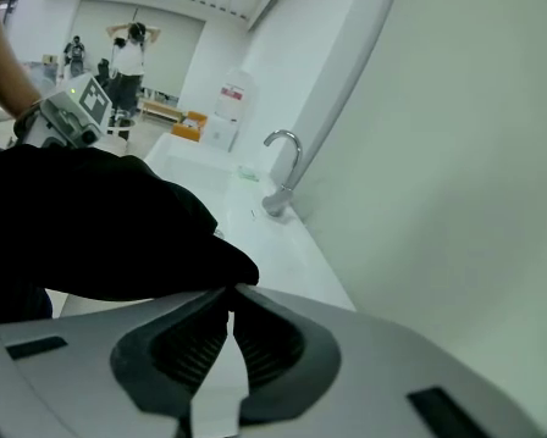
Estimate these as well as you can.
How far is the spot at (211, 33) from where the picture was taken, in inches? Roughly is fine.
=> about 98 in
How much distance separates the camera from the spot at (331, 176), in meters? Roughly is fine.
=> about 0.70 m
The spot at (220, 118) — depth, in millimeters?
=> about 1445 mm
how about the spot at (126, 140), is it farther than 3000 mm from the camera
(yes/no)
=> no
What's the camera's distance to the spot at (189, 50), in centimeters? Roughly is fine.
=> about 259 cm
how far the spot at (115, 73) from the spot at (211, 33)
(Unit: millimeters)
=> about 2740 mm
